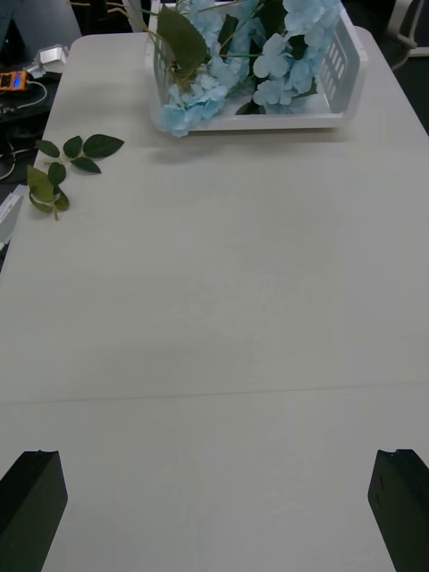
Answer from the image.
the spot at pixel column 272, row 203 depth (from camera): 56.9 centimeters
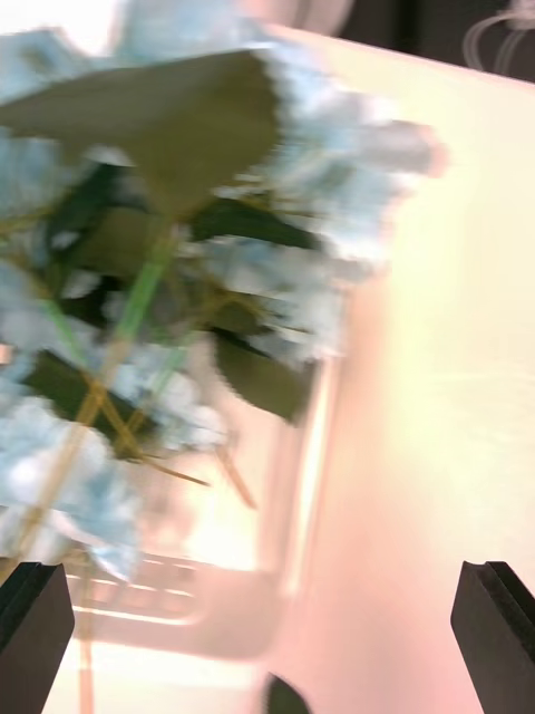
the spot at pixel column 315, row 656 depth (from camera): 35.8 centimeters
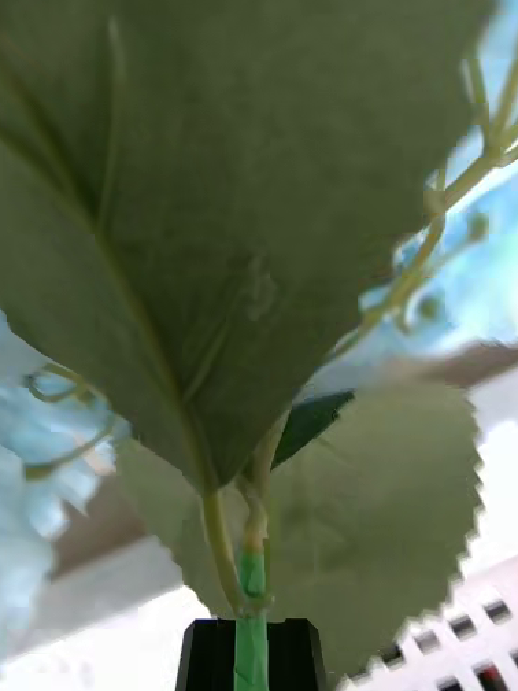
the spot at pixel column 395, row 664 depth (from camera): 35.1 centimeters
